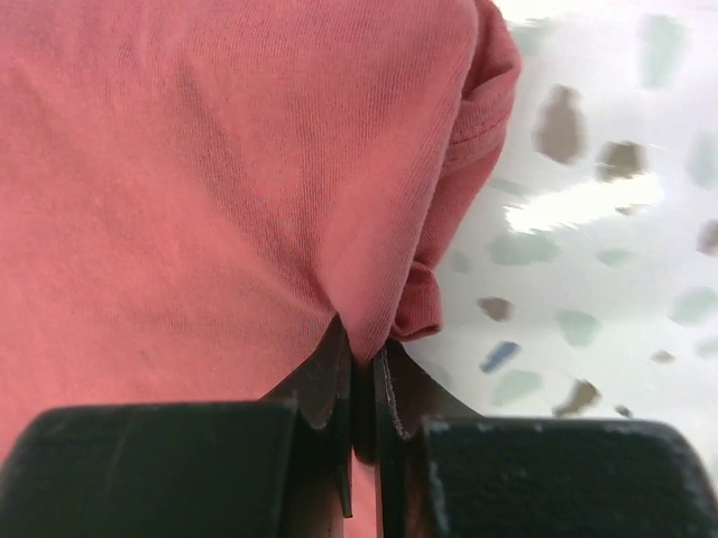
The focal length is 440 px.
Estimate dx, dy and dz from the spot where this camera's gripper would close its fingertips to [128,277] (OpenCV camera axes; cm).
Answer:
(-8.2, -1.7, 0.3)

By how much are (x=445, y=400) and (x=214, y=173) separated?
0.306 feet

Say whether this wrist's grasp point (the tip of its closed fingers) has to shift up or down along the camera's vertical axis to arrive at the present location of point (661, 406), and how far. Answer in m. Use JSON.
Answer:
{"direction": "down", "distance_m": 0.028}

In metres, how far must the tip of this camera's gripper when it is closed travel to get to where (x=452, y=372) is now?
0.04

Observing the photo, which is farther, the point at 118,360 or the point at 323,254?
the point at 118,360

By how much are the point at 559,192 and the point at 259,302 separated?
0.325 feet

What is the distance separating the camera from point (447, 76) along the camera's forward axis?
3.95 inches

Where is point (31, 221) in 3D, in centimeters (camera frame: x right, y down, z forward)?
(-11.7, -1.9, 15.2)

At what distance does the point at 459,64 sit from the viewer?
0.10 m

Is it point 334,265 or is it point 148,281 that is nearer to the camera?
point 334,265

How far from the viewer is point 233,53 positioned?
115 millimetres

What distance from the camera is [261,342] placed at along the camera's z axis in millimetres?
153

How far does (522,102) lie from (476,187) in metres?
0.03

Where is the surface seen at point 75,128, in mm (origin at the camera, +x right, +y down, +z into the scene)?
(-90, -45, 134)

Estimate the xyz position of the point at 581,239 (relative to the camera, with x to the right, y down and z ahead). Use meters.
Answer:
(0.065, -0.011, 0.134)

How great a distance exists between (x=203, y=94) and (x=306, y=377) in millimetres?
83

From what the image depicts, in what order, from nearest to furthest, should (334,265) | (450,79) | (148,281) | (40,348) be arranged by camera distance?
(450,79) → (334,265) → (148,281) → (40,348)

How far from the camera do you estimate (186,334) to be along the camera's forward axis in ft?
0.52

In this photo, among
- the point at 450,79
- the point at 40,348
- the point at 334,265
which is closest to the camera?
the point at 450,79

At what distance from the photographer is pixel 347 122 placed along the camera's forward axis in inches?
4.49

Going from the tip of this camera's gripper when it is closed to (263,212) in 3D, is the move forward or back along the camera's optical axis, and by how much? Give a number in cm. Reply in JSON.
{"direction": "back", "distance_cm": 1.9}

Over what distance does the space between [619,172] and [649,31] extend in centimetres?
3.5

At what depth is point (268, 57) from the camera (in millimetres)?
114

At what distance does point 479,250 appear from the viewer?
141 mm

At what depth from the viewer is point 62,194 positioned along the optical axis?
145 millimetres

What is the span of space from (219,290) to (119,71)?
0.231 feet
